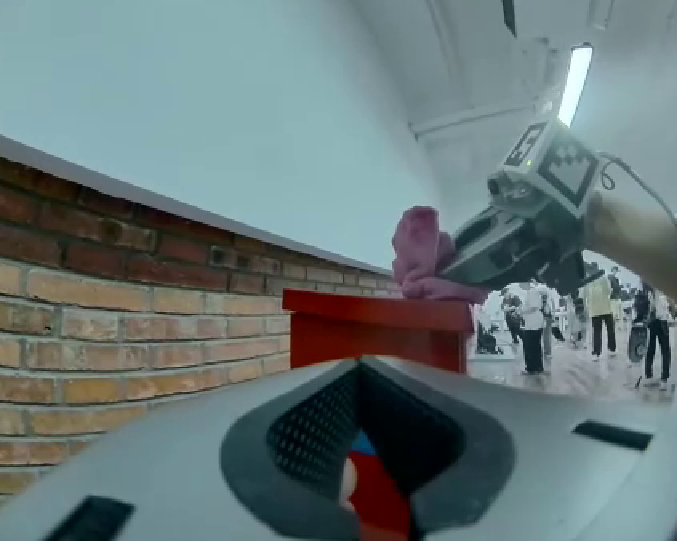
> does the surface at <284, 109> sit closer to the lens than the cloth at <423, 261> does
no
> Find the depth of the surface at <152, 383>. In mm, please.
It's about 419 millimetres away.
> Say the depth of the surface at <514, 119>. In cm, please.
Close to 175.8 centimetres.
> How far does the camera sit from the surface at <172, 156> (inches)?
I'd say 14.1 inches.
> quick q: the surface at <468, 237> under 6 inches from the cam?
no
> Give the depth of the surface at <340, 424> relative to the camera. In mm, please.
The depth is 96 millimetres.
